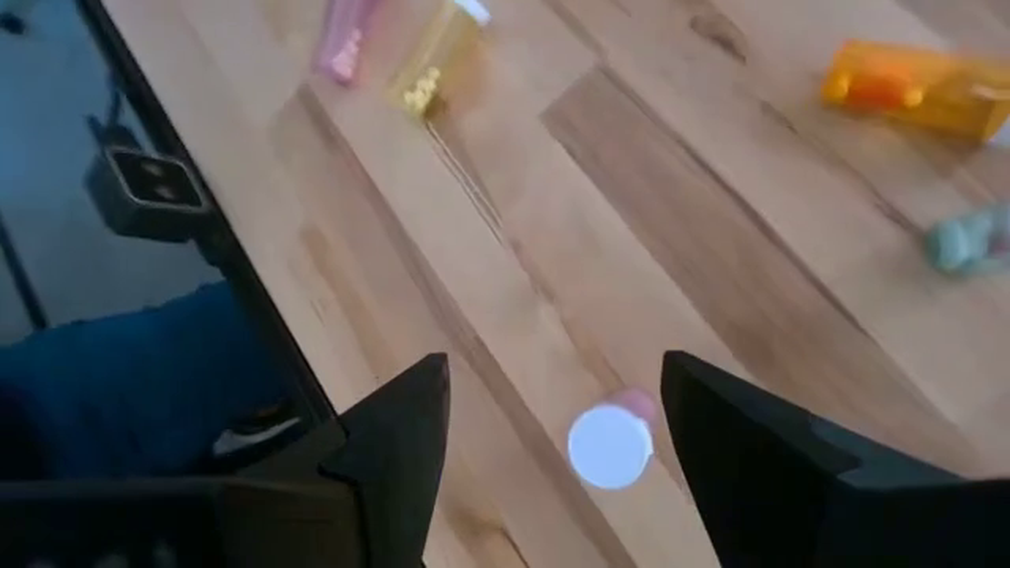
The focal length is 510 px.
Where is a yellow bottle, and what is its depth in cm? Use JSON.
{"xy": [941, 92], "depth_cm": 18.4}
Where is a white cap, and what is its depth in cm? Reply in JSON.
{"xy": [608, 434], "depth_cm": 16.7}
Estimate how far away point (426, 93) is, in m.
0.263
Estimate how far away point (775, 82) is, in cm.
21.1
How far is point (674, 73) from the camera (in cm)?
22.5
